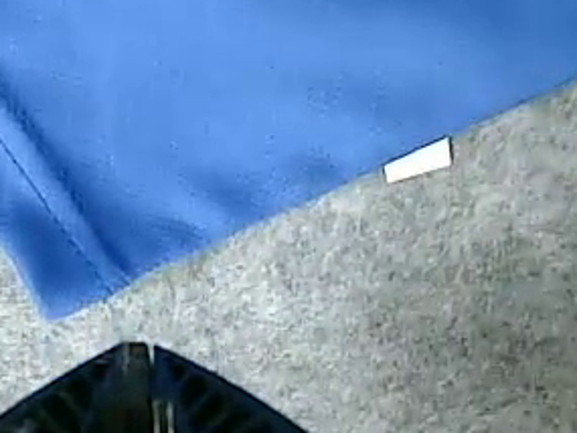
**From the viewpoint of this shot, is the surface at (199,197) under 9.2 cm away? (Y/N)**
N

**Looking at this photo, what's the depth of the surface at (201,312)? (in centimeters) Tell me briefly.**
Estimated at 21 cm.

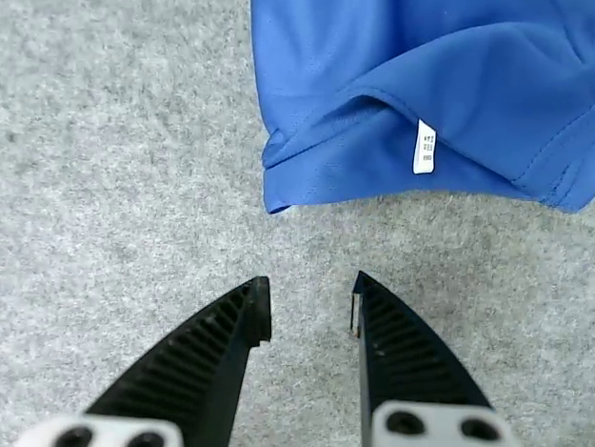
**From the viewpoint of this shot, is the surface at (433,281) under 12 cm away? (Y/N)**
N

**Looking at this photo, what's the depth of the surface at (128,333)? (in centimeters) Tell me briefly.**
Estimated at 24 cm.

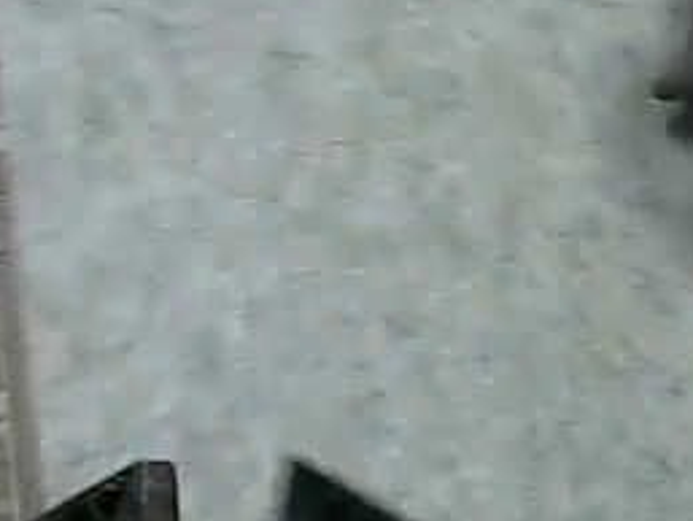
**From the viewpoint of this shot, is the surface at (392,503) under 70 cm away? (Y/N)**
Y

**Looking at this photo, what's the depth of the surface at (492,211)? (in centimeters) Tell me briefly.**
Estimated at 35 cm.

